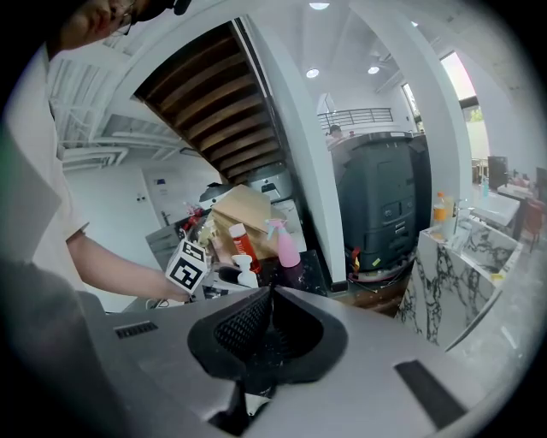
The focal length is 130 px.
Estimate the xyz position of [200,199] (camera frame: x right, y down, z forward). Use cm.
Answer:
(-95.0, -28.8, 152.3)

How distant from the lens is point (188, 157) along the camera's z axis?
108.10 inches

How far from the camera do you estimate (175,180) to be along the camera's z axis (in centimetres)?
251.5

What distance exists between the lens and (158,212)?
2051 millimetres

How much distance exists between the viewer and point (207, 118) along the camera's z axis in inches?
52.89

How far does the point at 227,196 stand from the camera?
63.5 centimetres

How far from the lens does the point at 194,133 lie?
1439 millimetres

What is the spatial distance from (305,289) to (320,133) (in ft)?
2.337

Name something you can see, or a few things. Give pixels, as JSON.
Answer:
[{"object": "bottle", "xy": [246, 272]}]

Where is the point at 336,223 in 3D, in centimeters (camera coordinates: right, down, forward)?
(36.4, 1.0, 71.0)

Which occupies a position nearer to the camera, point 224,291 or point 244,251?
point 224,291

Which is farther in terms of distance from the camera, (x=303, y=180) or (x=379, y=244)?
(x=303, y=180)

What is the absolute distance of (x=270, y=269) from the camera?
20.54 inches

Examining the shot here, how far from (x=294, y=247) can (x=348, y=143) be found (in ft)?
2.256

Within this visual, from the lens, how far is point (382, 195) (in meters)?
0.644

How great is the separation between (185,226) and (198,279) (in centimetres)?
80.8

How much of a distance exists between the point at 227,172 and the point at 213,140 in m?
0.821

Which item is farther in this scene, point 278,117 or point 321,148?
point 278,117
